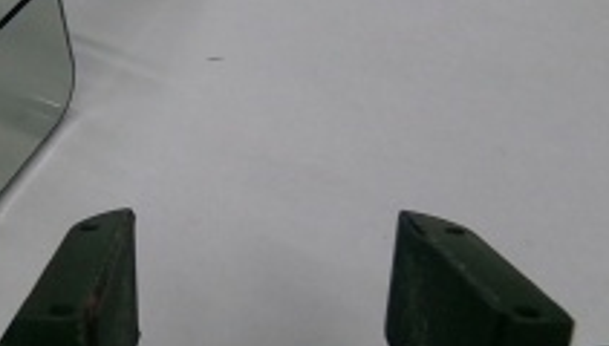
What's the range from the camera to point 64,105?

roughly 18.3 cm

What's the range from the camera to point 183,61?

roughly 20.7 cm

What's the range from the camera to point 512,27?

roughly 23.6 cm

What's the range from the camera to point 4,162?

roughly 16.4 cm

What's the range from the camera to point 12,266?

roughly 15.4 cm

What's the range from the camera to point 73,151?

roughly 17.9 cm

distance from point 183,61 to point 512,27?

roughly 11.5 cm

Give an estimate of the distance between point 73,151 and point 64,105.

roughly 1.5 cm

